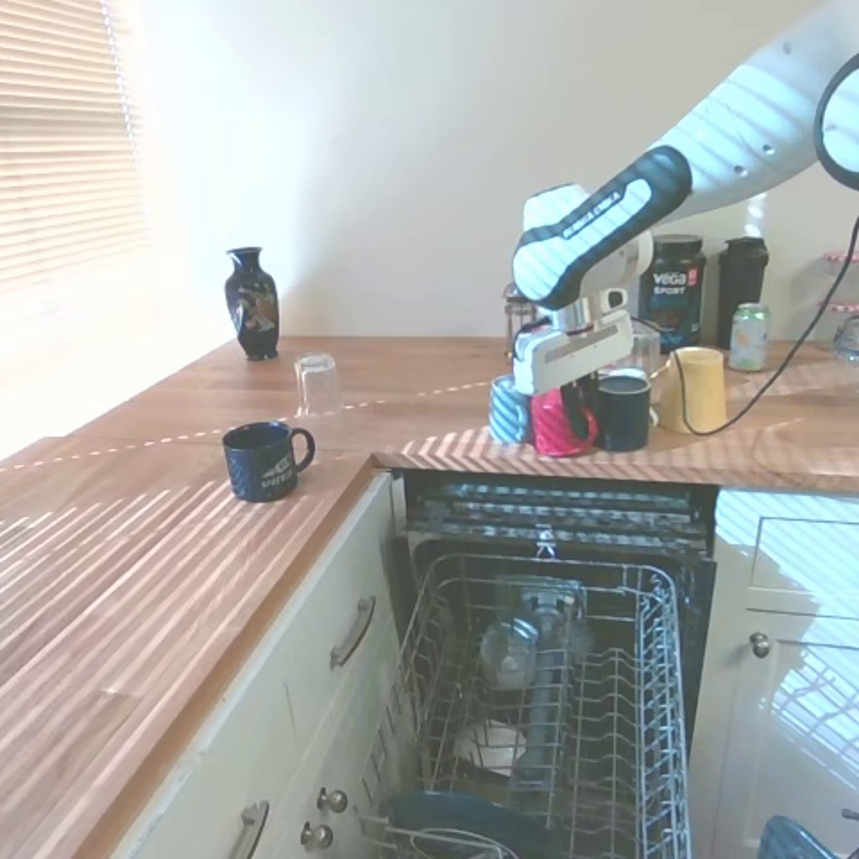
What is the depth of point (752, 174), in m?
0.64
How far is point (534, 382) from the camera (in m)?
0.95
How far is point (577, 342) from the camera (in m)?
0.98
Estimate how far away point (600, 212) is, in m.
0.72
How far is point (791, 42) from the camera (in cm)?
56.3
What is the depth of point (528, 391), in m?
0.95
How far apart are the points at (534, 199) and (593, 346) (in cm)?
21.9
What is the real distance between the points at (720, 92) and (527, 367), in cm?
39.4
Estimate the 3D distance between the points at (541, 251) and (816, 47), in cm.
31.4
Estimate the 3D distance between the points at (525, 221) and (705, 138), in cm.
30.6
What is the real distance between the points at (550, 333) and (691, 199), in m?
0.30
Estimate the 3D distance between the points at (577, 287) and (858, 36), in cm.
33.9
